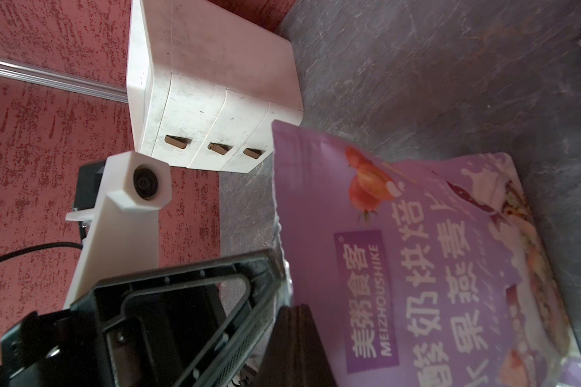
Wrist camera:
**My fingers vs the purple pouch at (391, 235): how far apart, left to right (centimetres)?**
I'd say 4.8 centimetres right.

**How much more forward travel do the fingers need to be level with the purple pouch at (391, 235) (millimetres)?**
Roughly 32 millimetres ahead of the tips.

